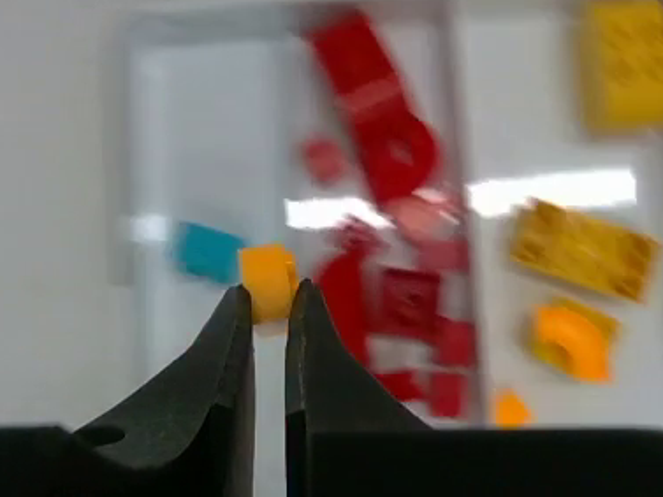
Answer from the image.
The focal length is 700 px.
Point (593,55) sits 32.1 cm from the camera.
Point (619,415) sits 34.0 cm from the camera.
Point (389,327) sits 32.7 cm from the camera.
The tray at pixel (123,136) sits 36.1 cm from the camera.
The small orange lego at pixel (268,267) sits 14.7 cm from the camera.
Point (329,408) sits 8.4 cm from the camera.
